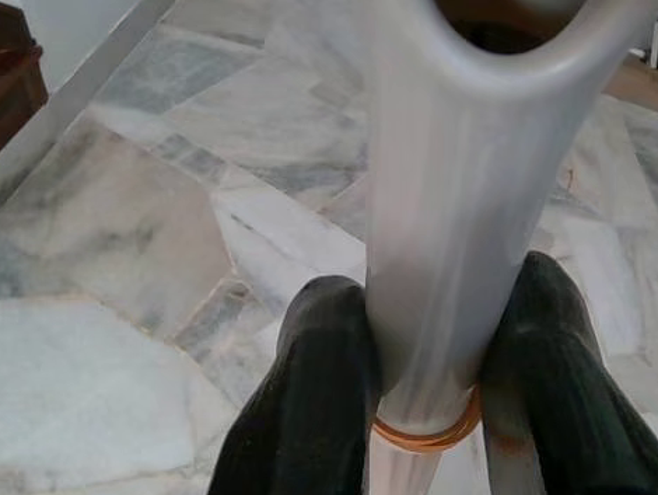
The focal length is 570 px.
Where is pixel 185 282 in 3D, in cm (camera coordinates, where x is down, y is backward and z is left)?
(5.8, -95.0, 23.2)

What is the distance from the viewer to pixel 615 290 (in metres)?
1.091

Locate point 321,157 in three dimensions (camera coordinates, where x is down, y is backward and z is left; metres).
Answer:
(-0.183, -1.188, 0.014)

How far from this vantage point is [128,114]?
1170 mm

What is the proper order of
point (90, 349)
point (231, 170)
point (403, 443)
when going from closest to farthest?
point (403, 443) → point (90, 349) → point (231, 170)

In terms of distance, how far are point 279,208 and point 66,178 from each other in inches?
14.50

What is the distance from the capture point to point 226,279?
965 millimetres

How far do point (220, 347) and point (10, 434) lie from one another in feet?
0.955

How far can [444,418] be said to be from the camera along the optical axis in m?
0.095

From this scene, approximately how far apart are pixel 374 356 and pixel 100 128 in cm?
116.1

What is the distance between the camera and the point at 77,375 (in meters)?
0.836

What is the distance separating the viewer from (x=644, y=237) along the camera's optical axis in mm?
1209

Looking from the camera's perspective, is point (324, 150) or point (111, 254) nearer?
point (111, 254)

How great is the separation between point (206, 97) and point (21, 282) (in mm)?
541

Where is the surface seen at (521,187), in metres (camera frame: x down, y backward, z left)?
(-0.006, -0.060, -0.020)

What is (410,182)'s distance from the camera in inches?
2.48

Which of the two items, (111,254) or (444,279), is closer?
(444,279)

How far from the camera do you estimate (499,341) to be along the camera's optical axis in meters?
0.081

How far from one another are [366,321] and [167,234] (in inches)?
37.72

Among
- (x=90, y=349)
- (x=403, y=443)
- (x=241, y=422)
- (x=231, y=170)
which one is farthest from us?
(x=231, y=170)

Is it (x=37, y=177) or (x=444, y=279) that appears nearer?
(x=444, y=279)

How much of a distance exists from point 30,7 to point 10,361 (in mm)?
534

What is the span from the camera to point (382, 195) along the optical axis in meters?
0.067
